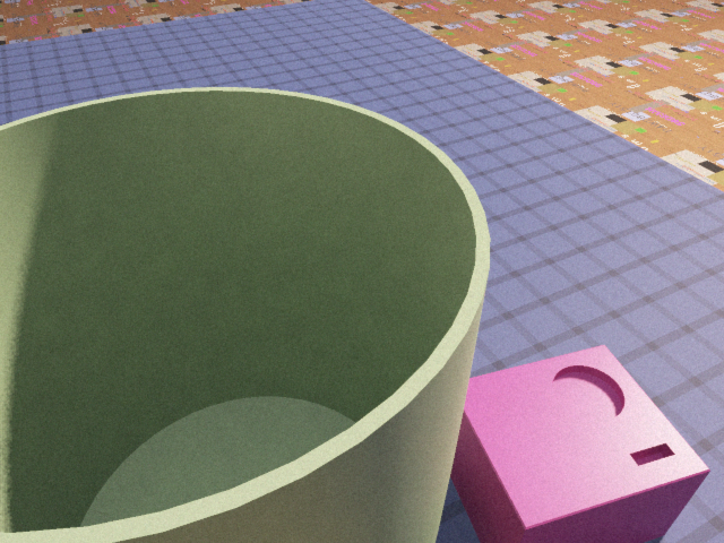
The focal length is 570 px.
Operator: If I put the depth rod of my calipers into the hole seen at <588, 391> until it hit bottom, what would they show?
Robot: 0.4 centimetres
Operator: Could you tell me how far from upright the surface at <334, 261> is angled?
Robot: 1 deg
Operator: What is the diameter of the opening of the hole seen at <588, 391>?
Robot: 2.5 centimetres
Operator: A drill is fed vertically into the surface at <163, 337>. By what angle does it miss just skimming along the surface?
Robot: 2 deg
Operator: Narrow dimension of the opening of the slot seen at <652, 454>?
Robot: 0.5 centimetres
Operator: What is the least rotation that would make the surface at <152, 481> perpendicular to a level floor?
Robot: 90 deg
